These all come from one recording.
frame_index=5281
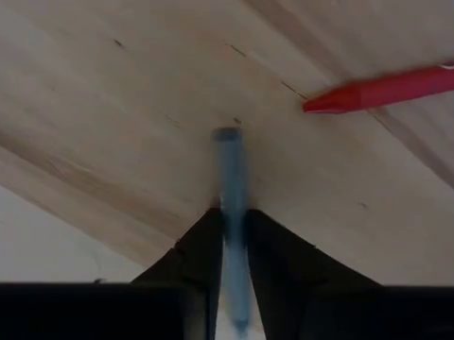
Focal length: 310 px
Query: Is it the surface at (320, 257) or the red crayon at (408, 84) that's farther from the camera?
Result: The red crayon at (408, 84).
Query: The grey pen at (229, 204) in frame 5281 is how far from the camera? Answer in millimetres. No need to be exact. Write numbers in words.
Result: One hundred five millimetres.
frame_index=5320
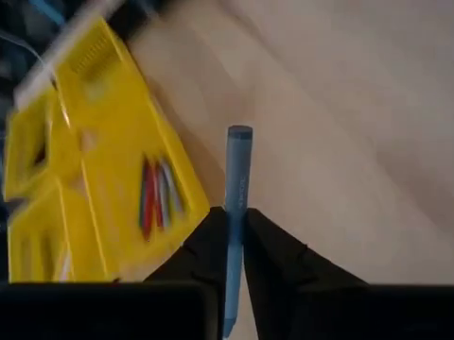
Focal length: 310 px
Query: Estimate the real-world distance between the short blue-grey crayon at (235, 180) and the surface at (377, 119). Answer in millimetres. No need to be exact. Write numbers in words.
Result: Two hundred one millimetres.
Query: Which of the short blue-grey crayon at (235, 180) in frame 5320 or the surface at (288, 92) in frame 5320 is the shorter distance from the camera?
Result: The short blue-grey crayon at (235, 180) in frame 5320.
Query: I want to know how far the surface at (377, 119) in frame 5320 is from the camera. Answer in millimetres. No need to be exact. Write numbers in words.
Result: Two hundred fifty-six millimetres.
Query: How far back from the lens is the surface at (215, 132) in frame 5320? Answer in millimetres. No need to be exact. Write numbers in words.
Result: Three hundred thirty-four millimetres.
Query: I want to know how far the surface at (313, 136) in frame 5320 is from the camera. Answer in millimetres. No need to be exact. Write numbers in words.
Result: Two hundred seventy-eight millimetres.
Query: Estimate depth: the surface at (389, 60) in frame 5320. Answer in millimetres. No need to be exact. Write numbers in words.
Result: Two hundred sixty-five millimetres.
